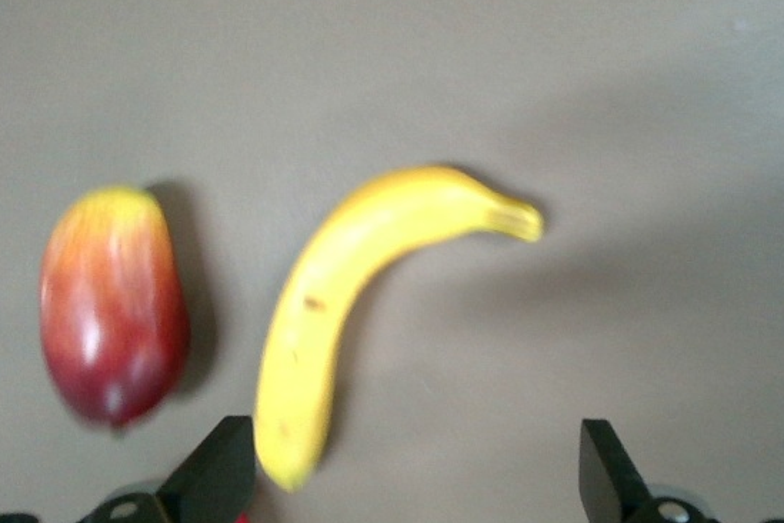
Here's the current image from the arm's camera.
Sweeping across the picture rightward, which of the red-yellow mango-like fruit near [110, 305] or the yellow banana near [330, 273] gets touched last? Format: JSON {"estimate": "the yellow banana"}
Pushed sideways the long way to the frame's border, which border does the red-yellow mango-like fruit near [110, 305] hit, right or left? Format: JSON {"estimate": "right"}
